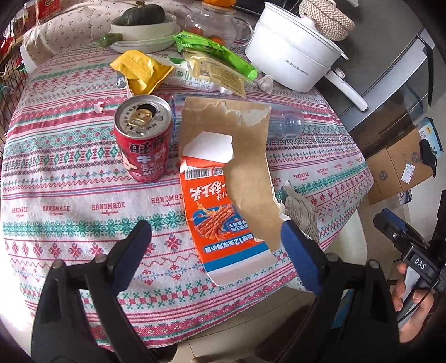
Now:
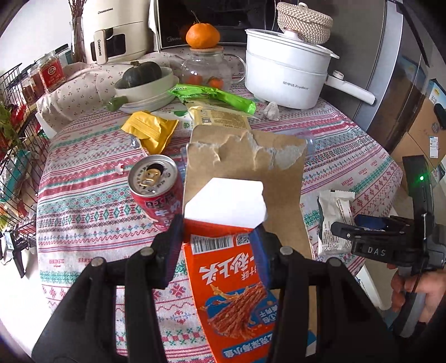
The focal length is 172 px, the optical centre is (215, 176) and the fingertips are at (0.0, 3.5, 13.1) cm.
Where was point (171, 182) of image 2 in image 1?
[164, 126]
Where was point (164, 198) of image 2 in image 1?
[152, 142]
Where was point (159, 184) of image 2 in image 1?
[150, 127]
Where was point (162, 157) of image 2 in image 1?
[156, 98]
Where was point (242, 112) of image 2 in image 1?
[241, 75]
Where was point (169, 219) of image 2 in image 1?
[149, 168]
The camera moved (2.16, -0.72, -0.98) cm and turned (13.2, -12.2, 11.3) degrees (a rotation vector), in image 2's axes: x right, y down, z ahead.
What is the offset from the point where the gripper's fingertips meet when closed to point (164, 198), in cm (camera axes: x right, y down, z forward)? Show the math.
Match in image 1: (152, 142)
Lens distortion: small
With the camera's turn undone = (152, 142) rotated by (-13.2, 12.2, -11.3) degrees = (190, 191)
Parallax in x = 190 − 164 = 26 px
Pixels from centre = 190 − 215 = -25 px
Depth = (focal length × move right − pixels from centre × move ahead) ÷ parallax = (172 × 2.16 − (-25) × (-0.98)) ÷ 26 = (371.52 − 24.5) ÷ 26 = 347.02 ÷ 26 = 13.3 cm
Right of the camera ≈ -4.2 cm
Down from the camera ≈ 1.8 cm
From the fingertips = (right, down, depth) − fingertips = (-4.2, 1.8, 13.3) − (0.0, 3.5, 13.1) = (-4.2, -1.7, 0.2) cm
Between the fingers? maybe
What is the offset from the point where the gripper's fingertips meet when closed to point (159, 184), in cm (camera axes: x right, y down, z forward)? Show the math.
Match in image 1: (150, 127)
Lens distortion: too large to triangulate
Depth by eye ≈ 14.1 cm
Right of the camera ≈ -4.8 cm
Down from the camera ≈ 0.7 cm
From the fingertips = (right, down, depth) − fingertips = (-4.8, 0.7, 14.1) − (0.0, 3.5, 13.1) = (-4.8, -2.8, 1.0) cm
Between the fingers? no
